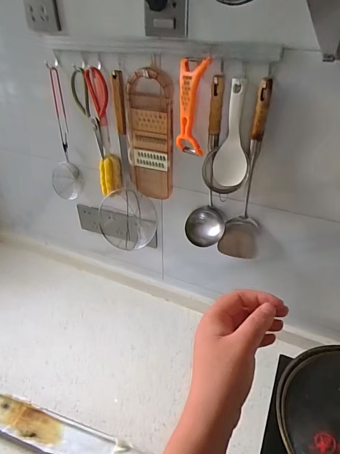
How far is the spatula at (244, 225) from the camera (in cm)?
66.0
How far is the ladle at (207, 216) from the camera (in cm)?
68.3
